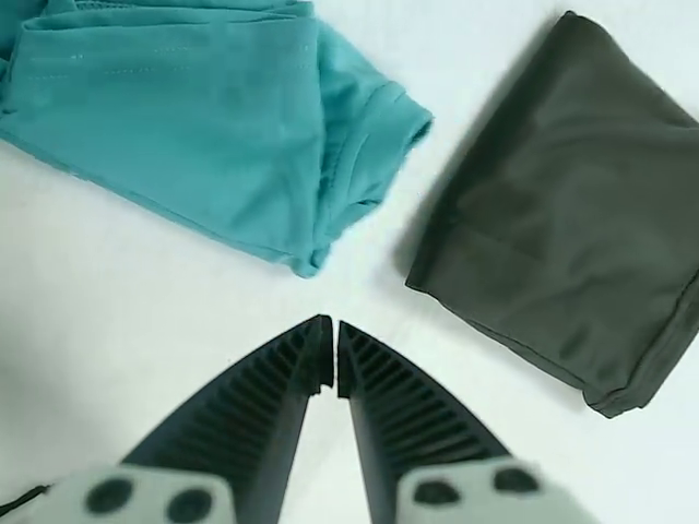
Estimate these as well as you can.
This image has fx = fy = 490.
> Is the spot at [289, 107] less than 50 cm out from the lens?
Yes.
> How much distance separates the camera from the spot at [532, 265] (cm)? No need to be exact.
24
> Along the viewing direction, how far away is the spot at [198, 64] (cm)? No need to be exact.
21
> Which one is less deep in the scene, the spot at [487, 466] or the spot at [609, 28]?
spot at [487, 466]
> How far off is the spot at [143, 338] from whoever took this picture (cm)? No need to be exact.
24
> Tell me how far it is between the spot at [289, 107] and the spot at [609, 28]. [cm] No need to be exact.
17
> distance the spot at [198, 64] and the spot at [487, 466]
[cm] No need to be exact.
20
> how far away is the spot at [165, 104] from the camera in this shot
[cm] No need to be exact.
21
